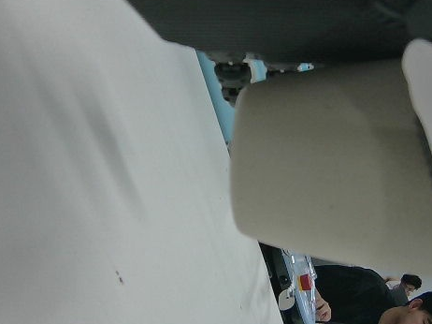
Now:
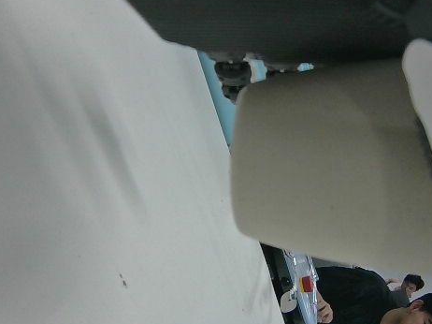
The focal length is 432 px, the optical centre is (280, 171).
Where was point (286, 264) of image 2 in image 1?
[284, 262]
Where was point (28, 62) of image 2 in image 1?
[26, 62]
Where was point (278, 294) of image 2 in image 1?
[276, 292]
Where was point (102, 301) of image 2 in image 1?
[99, 298]
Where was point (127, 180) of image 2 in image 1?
[125, 179]
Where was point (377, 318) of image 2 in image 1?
[376, 317]
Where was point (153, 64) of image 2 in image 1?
[152, 63]
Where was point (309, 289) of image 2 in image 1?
[307, 287]
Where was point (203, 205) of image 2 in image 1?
[201, 204]
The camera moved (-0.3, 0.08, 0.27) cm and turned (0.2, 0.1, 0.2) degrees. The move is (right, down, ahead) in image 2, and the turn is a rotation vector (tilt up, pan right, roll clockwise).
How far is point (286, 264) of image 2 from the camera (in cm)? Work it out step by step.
Same point in image 1: (284, 262)
Lens distortion: small
Without the rotation = (284, 262) rotated by (-0.2, -0.1, -0.2) degrees = (284, 264)
Parallax in x = 284 − 286 = -2 px, too small to triangulate
Depth ≈ 72.6 cm
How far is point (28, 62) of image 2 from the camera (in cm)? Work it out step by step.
Same point in image 1: (26, 62)
Lens distortion: small
Without the rotation = (26, 62) rotated by (-0.2, -0.1, -0.2) degrees = (25, 64)
Parallax in x = 25 − 28 = -3 px, too small to triangulate
Depth ≈ 22.8 cm
